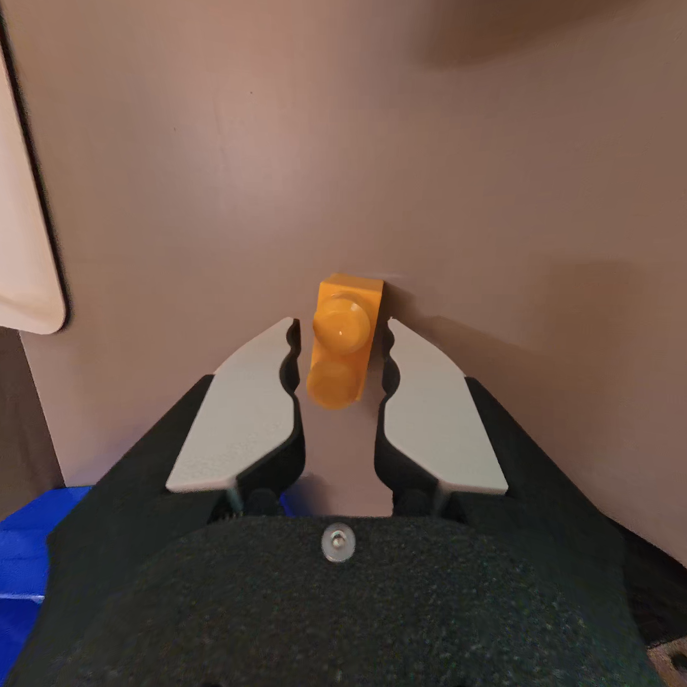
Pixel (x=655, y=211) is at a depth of 0.14 m.
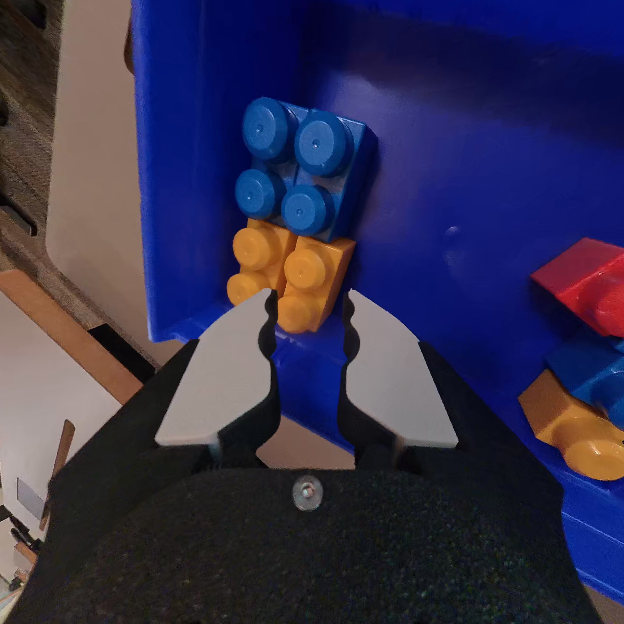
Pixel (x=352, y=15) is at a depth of 0.15 m.
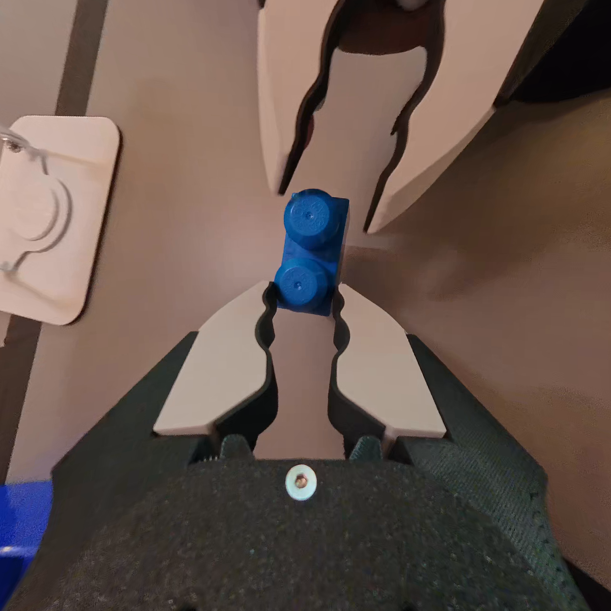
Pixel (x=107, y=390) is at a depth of 0.26 m.
